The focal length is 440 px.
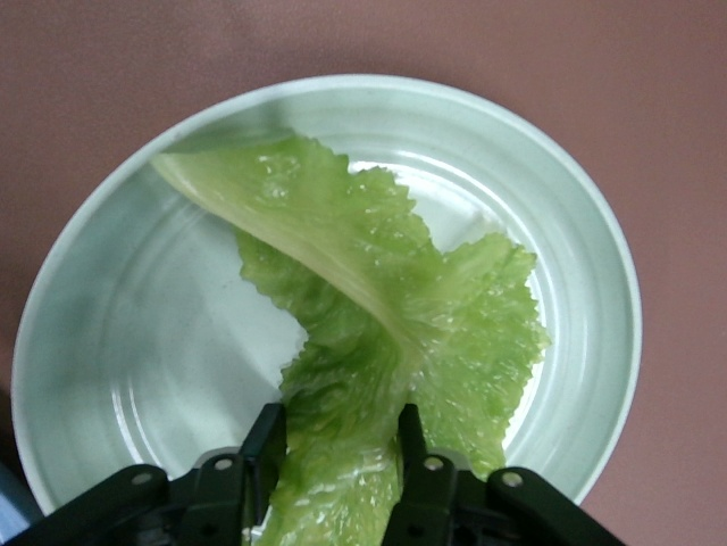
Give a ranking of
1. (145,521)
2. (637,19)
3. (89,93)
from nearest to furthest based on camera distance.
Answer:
(145,521)
(89,93)
(637,19)

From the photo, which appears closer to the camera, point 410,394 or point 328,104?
point 328,104

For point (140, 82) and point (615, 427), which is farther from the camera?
point (615, 427)

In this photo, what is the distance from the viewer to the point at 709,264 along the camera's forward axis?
188 millimetres

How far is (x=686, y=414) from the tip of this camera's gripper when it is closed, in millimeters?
170

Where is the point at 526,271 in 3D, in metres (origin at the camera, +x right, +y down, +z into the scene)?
(0.054, -0.002, 0.148)

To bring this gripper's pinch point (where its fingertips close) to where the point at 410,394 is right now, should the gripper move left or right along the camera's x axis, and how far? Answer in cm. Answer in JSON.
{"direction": "right", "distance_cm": 2.4}

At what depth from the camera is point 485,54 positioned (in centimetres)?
14.4

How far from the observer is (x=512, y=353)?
149mm

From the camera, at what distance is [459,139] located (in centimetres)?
13.2

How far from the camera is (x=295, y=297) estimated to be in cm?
13.7

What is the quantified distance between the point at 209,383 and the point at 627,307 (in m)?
0.15

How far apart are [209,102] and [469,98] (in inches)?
3.00

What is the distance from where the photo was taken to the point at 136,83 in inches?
4.96

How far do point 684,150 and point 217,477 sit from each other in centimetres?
19.9

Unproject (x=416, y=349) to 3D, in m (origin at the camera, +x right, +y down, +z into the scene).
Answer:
(0.015, 0.022, 0.136)

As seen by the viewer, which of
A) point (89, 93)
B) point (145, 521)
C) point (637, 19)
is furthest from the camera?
point (637, 19)

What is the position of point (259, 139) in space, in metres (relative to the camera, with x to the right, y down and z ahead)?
(-0.029, -0.037, 0.118)

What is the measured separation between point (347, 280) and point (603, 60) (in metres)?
0.12

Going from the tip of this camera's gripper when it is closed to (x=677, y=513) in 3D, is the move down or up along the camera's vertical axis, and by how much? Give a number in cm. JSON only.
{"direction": "down", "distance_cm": 6.1}

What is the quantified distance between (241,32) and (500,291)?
0.11m

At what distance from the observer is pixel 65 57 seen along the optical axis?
12.1 cm

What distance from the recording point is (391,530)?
8.5 centimetres

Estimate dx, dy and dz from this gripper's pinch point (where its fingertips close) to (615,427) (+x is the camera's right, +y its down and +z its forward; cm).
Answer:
(10.8, -0.4, 0.7)

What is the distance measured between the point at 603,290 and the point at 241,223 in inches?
4.99

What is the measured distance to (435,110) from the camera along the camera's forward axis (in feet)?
0.40

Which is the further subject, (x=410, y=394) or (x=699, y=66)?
(x=699, y=66)
